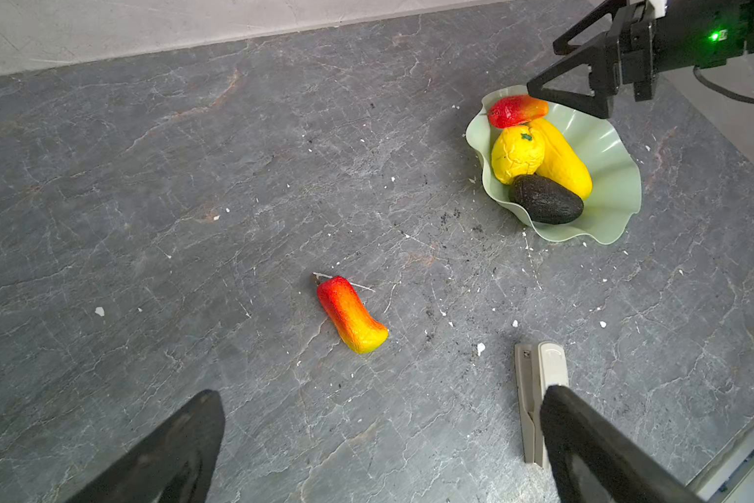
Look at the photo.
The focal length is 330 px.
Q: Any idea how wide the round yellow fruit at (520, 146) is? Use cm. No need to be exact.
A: Probably around 6 cm.
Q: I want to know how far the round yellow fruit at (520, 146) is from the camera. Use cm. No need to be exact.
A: About 41 cm from the camera.
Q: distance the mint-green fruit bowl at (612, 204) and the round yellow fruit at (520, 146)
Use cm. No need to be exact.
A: Straight line: 14 cm.
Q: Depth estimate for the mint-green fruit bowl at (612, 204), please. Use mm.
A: Roughly 423 mm from the viewpoint.
